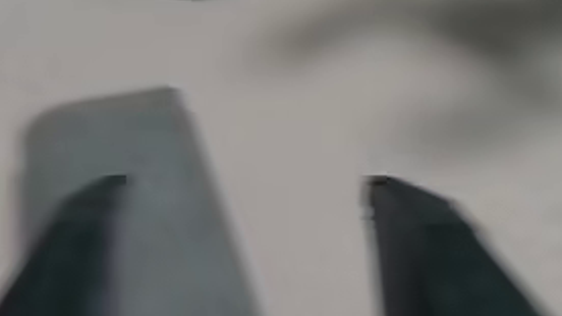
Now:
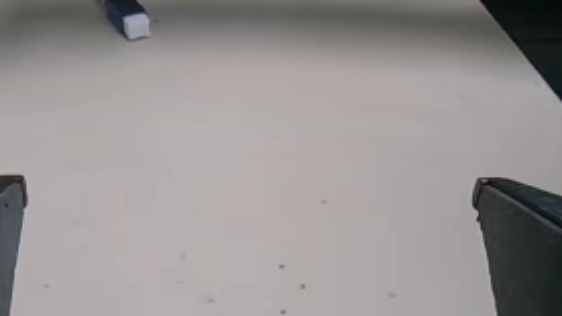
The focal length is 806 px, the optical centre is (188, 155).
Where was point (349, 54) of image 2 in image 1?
out of view
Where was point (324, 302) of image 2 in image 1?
out of view
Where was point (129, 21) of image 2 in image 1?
out of view
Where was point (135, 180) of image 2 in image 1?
[421, 114]
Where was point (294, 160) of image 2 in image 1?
out of view
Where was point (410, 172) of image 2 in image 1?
out of view
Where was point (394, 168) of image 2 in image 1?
out of view
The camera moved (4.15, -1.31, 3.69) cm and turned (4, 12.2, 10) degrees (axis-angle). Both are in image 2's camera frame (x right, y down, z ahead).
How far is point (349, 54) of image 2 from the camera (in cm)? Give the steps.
Match in image 1: out of view, so can't triangulate
Depth ≈ 38.3 cm
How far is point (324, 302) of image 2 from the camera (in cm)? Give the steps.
Match in image 1: out of view, so can't triangulate
Depth ≈ 24.2 cm
